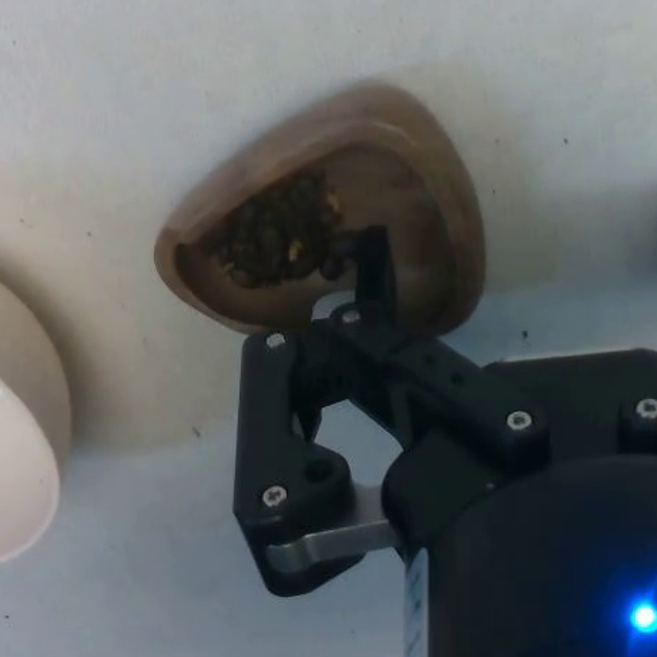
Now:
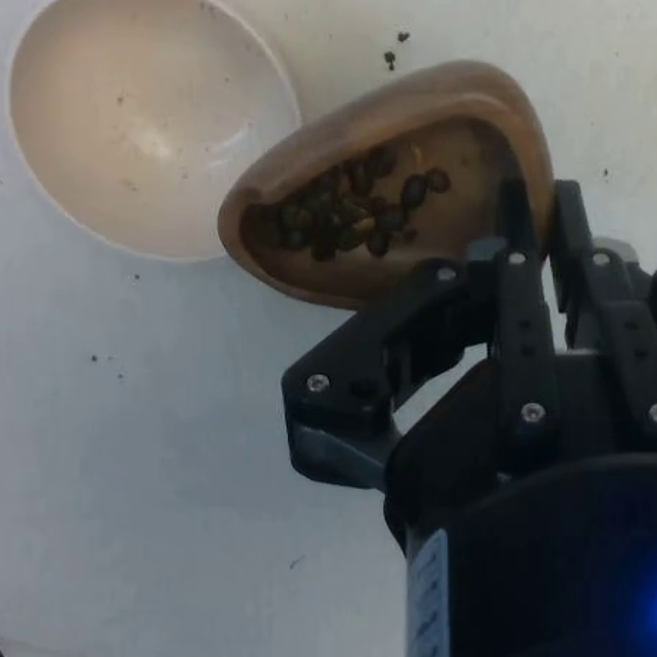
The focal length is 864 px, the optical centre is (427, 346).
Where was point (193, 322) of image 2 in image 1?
[62, 558]
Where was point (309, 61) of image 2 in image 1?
[75, 271]
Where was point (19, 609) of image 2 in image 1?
out of view
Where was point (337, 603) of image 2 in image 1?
out of view
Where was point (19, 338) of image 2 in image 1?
out of view
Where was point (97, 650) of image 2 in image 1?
out of view
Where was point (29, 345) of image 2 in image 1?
out of view
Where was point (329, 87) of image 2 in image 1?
[114, 296]
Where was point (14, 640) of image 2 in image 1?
out of view
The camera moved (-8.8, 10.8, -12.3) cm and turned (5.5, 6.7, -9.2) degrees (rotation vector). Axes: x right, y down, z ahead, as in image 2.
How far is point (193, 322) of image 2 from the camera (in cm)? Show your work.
Same point in image 1: (62, 558)
Lens distortion: small
Corrected for the turn = (62, 558) rotated by (-5.5, -6.7, 9.2) degrees = (-115, 588)
Parallax in x = -115 - 193 = -308 px
Pixels from centre = -115 - 427 = -542 px
Depth = (focal length * move right - pixels from centre * move ahead) / parallax = (864 * (-8.8) - (-542) * (-12.3)) / (-308) = (-7603.2 - 6666.6) / (-308) = -14269.8 / (-308) = 46.3 cm
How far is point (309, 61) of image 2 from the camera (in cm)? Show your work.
Same point in image 1: (75, 271)
Lens distortion: small
Corrected for the turn = (75, 271) rotated by (-5.5, -6.7, 9.2) degrees = (-35, 286)
Parallax in x = -35 - 309 = -344 px
Pixels from centre = -35 - 427 = -462 px
Depth = (focal length * move right - pixels from centre * move ahead) / parallax = (864 * (-8.8) - (-462) * (-12.3)) / (-344) = (-7603.2 - 5682.6) / (-344) = -13285.8 / (-344) = 38.6 cm
